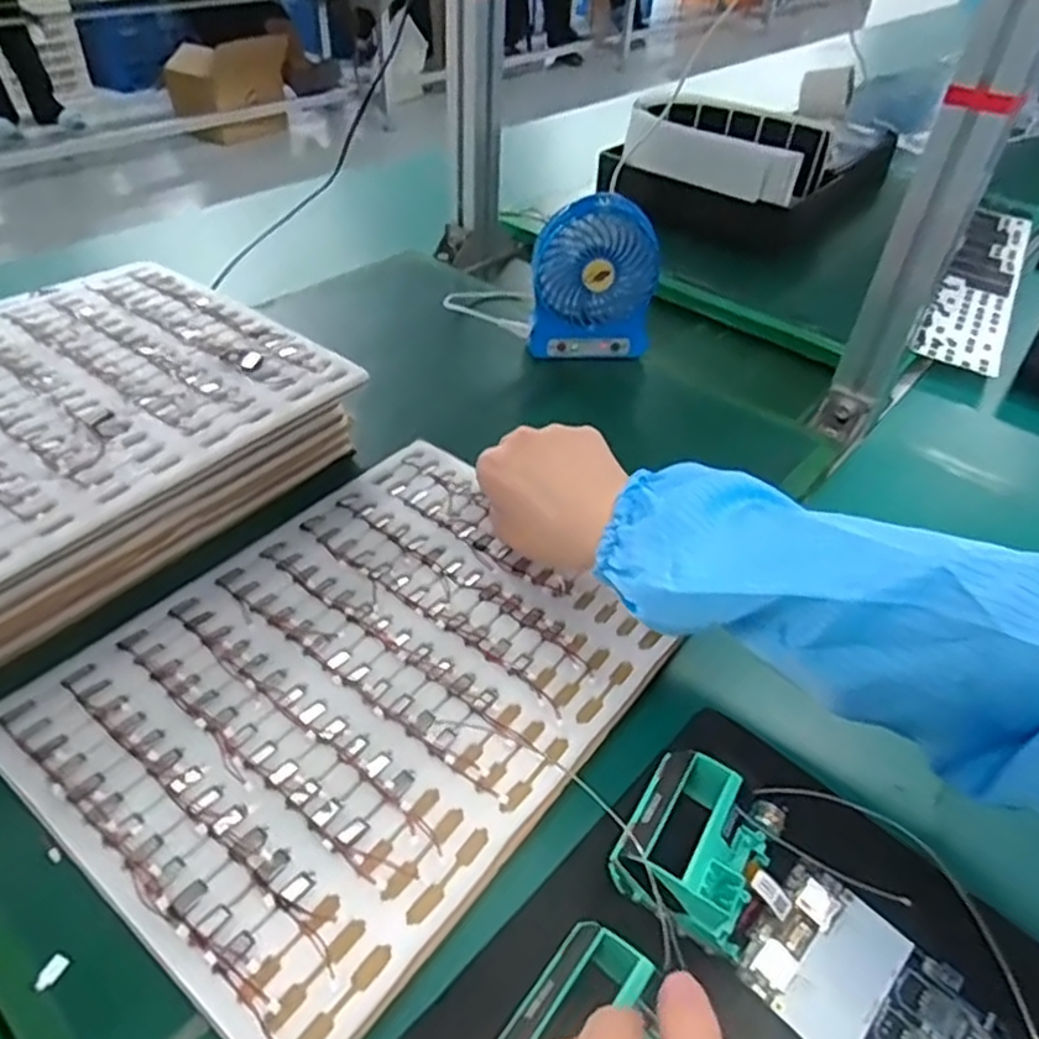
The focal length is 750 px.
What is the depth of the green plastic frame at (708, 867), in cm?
33.9
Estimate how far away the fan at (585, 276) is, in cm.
63.5
